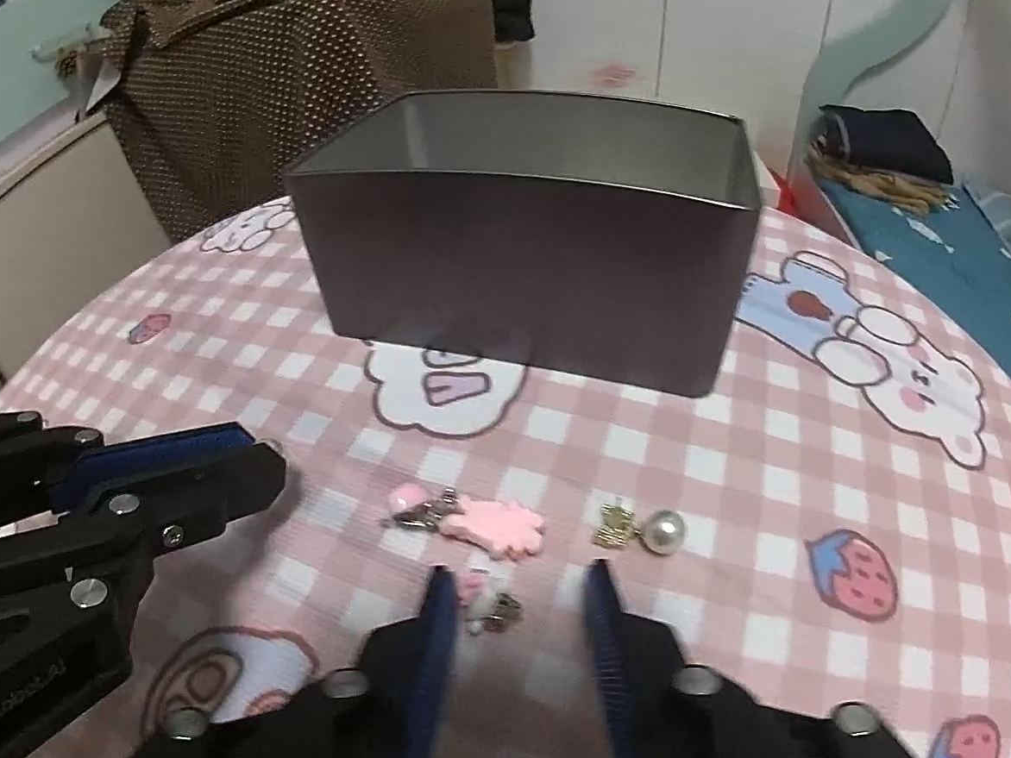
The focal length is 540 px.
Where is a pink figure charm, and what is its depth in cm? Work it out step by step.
Position in the image: (508, 530)
Edge pixels: (441, 522), (542, 535)
Size in the image = √((542 − 441)² + (535 − 522)²) = 102 px
Physical size ≈ 2.6 cm
Depth = focal length × physical size / size in the image = 540 × 2.6 / 102 = 13.8 cm
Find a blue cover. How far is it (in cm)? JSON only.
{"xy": [939, 258], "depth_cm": 75.8}
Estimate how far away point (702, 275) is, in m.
0.13
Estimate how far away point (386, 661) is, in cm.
8.5
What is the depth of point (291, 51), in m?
0.49
